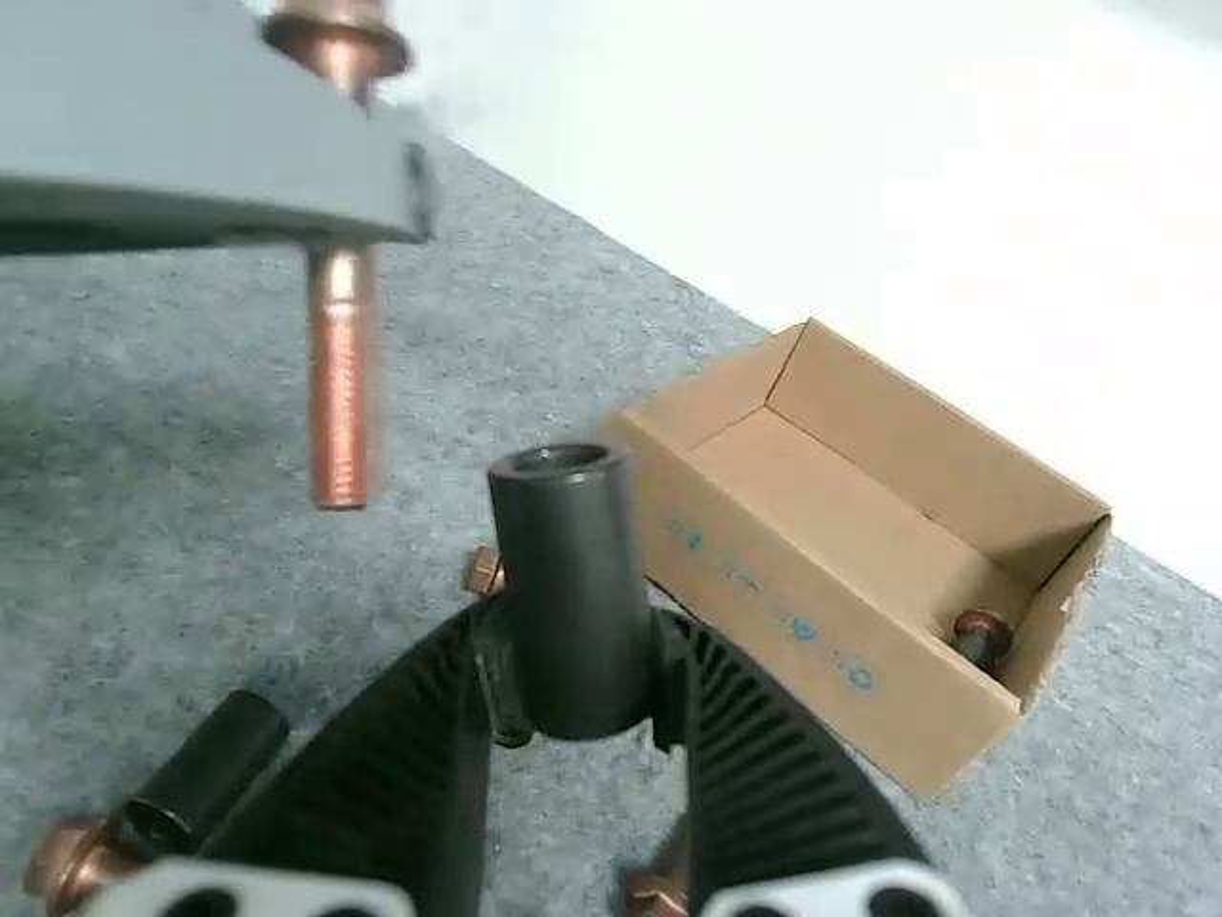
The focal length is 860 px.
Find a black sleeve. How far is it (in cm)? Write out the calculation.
Location: (564, 566)
Edges: (553, 443), (597, 737)
Size in pixels = sqrt((597 - 553)**2 + (737 - 443)**2) = 297 px
Actual size ~ 3.8 cm
Depth = focal length * actual size / size in pixels = 860 * 3.8 / 297 = 11.0 cm
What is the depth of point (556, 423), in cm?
36.0
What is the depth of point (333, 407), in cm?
12.2
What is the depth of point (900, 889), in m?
0.075
